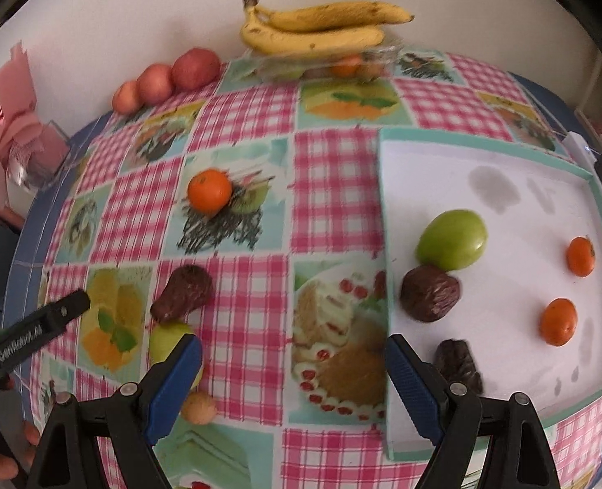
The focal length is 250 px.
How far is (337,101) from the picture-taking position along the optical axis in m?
0.242

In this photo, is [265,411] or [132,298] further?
[132,298]

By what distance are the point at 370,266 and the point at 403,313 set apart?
4.0 cm

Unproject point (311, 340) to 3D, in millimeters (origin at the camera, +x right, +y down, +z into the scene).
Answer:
(7, 63, 159)

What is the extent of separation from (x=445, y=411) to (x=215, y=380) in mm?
153

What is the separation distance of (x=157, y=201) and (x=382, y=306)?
0.237m

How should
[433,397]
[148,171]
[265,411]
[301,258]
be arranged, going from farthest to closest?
[148,171] > [301,258] > [265,411] > [433,397]

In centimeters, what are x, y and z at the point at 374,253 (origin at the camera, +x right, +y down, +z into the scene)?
(5.2, 0.6, 17.5)

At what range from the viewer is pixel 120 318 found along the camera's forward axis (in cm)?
18.8

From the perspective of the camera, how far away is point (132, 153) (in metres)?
0.281

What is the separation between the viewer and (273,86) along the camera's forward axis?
0.285 metres

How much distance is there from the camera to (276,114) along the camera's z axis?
0.805ft

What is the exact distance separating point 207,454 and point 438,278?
20.2cm

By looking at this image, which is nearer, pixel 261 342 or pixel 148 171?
pixel 261 342

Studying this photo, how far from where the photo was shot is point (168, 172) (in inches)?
9.72

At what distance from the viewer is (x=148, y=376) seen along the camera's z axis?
0.068m

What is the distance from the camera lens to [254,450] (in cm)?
13.0
